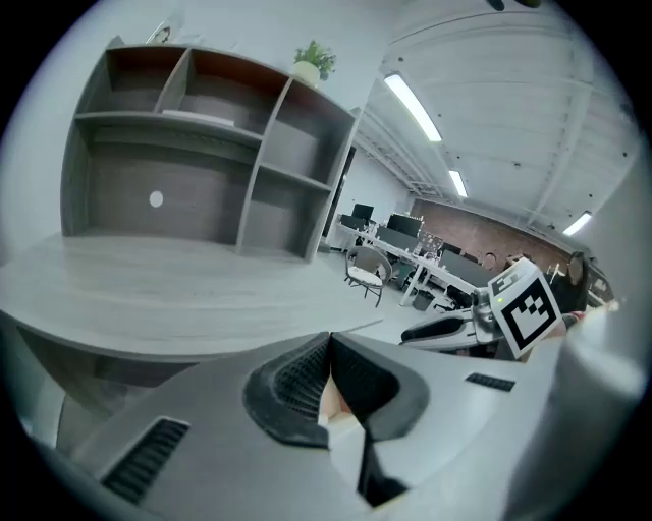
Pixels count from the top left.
I'm wondering how far the point at column 372, row 245 is from the point at column 227, row 246. Give it in m. No need to be exact.
around 2.7 metres
How much distance lies between the point at column 433, row 163 and the point at column 436, row 337, point to point? Give it in m. No need to be exact.
around 4.0 metres
What is the direct line distance between the point at column 364, row 214 and the point at column 202, row 153? Give it in m. No need to be exact.
around 3.0 metres
Tell me how far into the scene the point at column 202, row 153 sits, measured from the camera. Give it in m. No need to be exact.
around 0.3 metres
depth from camera for the point at column 364, row 214
Give it in m. No need to be exact.
around 3.1 metres
